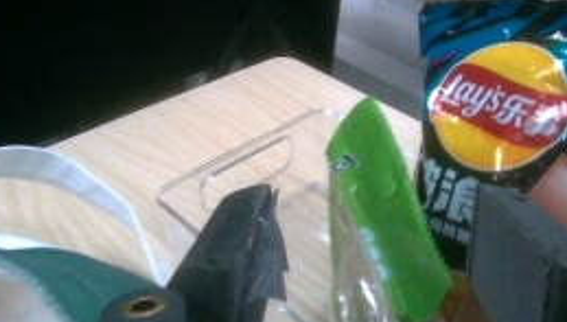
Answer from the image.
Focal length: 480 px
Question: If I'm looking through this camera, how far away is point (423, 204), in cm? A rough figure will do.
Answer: 21

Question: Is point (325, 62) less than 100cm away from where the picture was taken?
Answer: nope

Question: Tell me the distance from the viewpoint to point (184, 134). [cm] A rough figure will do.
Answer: 48

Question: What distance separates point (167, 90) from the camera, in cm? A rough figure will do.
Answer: 151

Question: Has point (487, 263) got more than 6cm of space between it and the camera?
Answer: yep

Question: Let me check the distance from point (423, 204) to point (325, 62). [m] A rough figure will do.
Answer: 1.30

